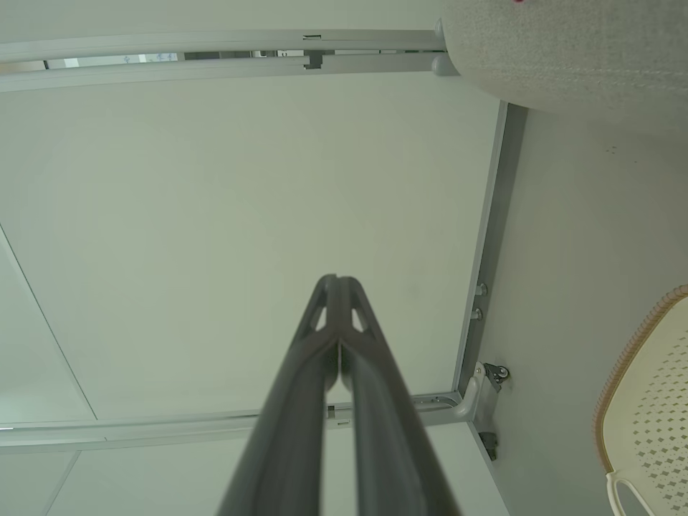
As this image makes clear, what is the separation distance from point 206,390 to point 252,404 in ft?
0.49

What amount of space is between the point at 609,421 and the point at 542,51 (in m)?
0.45

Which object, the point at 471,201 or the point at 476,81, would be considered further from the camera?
the point at 471,201

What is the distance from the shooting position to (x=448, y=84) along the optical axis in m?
0.75

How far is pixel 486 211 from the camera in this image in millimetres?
886

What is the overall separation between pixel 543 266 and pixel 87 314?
1.14 metres

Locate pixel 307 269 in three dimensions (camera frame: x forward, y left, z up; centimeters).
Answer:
(91.4, 9.5, -3.2)

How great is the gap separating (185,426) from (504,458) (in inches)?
37.02

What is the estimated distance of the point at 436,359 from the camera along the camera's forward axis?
1.10 meters

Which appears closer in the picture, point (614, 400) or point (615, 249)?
point (614, 400)

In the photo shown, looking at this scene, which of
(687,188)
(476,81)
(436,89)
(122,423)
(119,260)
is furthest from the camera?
(122,423)

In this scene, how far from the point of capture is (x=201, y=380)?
1.04 metres

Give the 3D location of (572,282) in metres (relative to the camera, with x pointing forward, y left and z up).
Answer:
(0.708, -0.449, -0.049)

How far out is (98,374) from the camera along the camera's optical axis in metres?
0.99

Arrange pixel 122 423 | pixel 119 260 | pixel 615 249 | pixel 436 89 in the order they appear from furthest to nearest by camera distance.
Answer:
pixel 122 423
pixel 119 260
pixel 436 89
pixel 615 249

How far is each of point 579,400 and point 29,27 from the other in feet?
4.26

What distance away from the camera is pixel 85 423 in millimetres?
1068

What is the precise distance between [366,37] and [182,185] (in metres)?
0.50

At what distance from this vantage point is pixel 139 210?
2.609 ft

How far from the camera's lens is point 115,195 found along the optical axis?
0.77 meters

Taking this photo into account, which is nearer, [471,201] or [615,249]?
[615,249]

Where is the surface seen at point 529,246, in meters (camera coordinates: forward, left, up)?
(0.831, -0.428, 0.025)

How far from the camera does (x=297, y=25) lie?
0.67 metres
